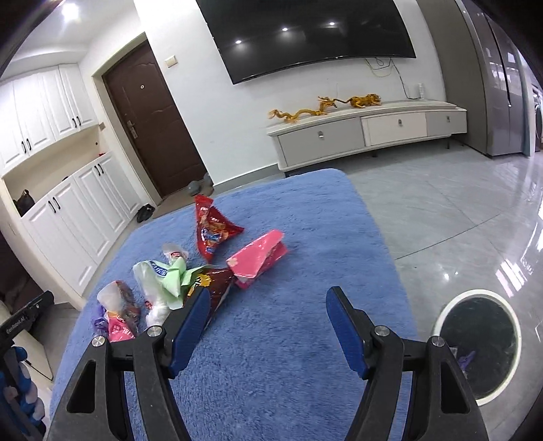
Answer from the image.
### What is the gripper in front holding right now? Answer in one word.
Nothing

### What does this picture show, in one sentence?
It shows open black gripper fingers in front of a blue-covered table scattered with colourful wrappers, in a room with a TV on the wall.

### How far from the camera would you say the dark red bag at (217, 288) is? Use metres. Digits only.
0.214

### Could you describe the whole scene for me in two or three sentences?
A table with a blue cloth stands in a bright room, with several colourful crumpled packets gathered on its left side. Black gripper fingers reach in from the bottom, and a round white bin with a dark inside sits on the shiny grey floor to the right. Behind the table are a wall-mounted TV, a low cabinet with golden ornaments, a dark door and white cupboards.

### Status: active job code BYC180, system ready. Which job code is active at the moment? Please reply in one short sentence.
The active job code is BYC180.

